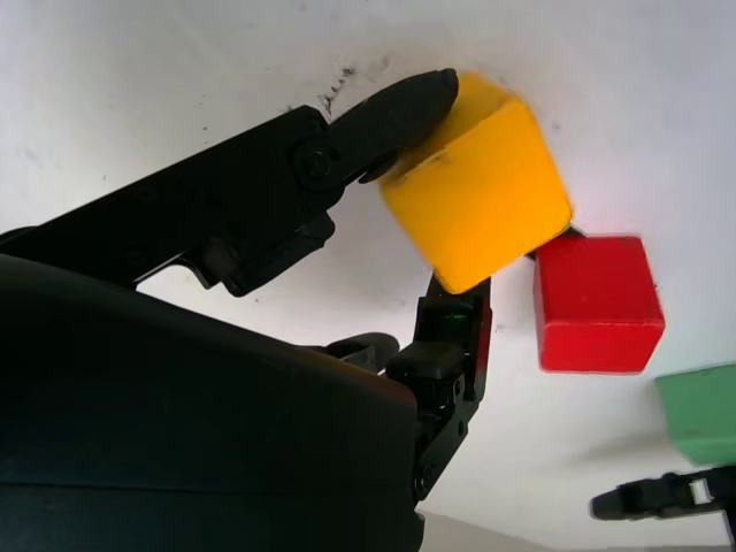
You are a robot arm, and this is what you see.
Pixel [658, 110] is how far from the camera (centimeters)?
Roughly 16.1 cm from the viewpoint.

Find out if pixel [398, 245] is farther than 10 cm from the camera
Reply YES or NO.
YES

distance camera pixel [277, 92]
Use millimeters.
I'd estimate 178 mm.

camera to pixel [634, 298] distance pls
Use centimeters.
Maybe 18.9 cm.

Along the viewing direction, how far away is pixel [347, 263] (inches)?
About 10.4 in.

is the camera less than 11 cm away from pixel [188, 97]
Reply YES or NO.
NO

